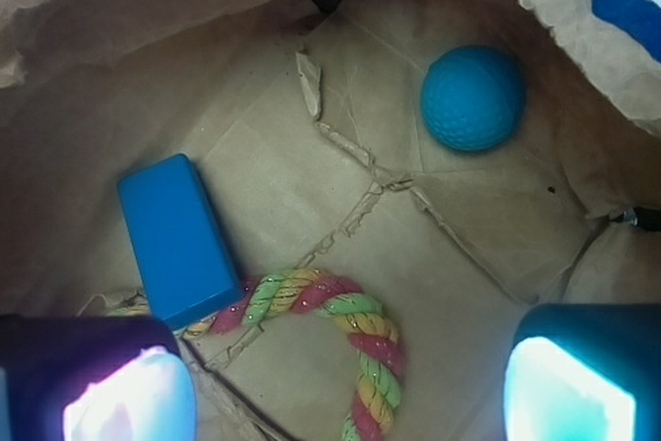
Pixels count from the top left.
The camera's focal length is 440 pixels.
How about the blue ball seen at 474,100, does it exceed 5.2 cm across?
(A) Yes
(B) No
(B)
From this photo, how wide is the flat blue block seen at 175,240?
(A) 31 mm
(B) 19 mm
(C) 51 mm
(A)
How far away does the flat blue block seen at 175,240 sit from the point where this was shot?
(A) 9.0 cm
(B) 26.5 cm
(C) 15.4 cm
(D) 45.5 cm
(C)
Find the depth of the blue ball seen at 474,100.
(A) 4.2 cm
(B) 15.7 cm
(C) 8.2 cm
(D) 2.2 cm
(B)
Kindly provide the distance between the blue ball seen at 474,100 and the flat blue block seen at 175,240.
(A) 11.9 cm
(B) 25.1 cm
(A)
